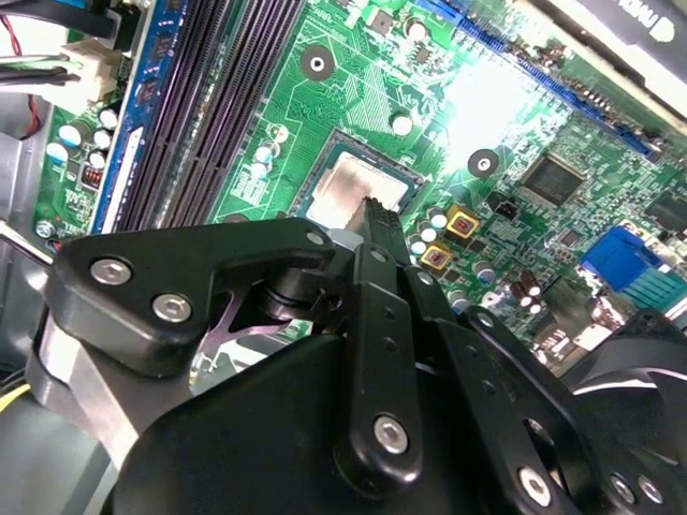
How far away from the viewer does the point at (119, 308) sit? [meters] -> 0.065 meters.
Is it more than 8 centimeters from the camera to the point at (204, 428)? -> Nope.
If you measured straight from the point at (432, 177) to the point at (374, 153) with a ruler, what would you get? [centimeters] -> 2.7 centimeters.
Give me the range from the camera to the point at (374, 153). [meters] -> 0.166 meters.
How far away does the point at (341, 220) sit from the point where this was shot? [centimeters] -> 17.9 centimeters.
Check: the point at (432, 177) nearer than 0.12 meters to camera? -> Nope.
